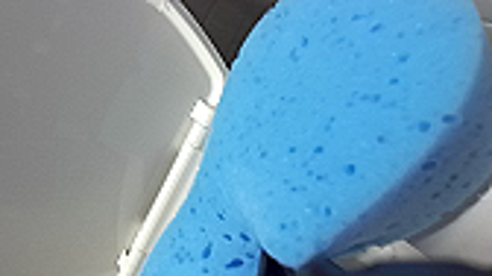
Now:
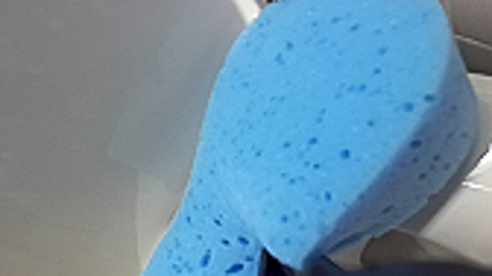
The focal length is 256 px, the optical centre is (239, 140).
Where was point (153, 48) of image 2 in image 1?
[107, 64]
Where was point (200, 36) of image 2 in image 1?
[147, 52]
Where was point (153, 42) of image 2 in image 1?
[107, 59]
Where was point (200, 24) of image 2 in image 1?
[145, 43]
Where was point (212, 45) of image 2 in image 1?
[158, 59]
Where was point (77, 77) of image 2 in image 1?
[43, 90]
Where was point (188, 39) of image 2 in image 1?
[137, 55]
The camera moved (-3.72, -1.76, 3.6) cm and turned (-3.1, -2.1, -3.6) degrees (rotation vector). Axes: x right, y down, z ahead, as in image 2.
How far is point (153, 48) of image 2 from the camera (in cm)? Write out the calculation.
Same point in image 1: (107, 64)
Lens distortion: small
Without the rotation = (107, 64) rotated by (3.1, 2.1, 3.6) degrees = (122, 42)
Parallax in x = 122 - 153 = -31 px
Pixels from centre = 122 - 239 = -117 px
Depth = (focal length * move right - pixels from centre * move ahead) / parallax = (256 * (-3.72) - (-117) * 3.6) / (-31) = (-952.32 - (-421.2)) / (-31) = -531.12 / (-31) = 17.1 cm
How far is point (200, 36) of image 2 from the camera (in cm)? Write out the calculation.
Same point in image 1: (147, 52)
Lens distortion: small
Without the rotation = (147, 52) rotated by (3.1, 2.1, 3.6) degrees = (162, 32)
Parallax in x = 162 - 200 = -38 px
Pixels from centre = 162 - 239 = -77 px
Depth = (focal length * move right - pixels from centre * move ahead) / parallax = (256 * (-3.72) - (-77) * 3.6) / (-38) = (-952.32 - (-277.2)) / (-38) = -675.12 / (-38) = 17.8 cm
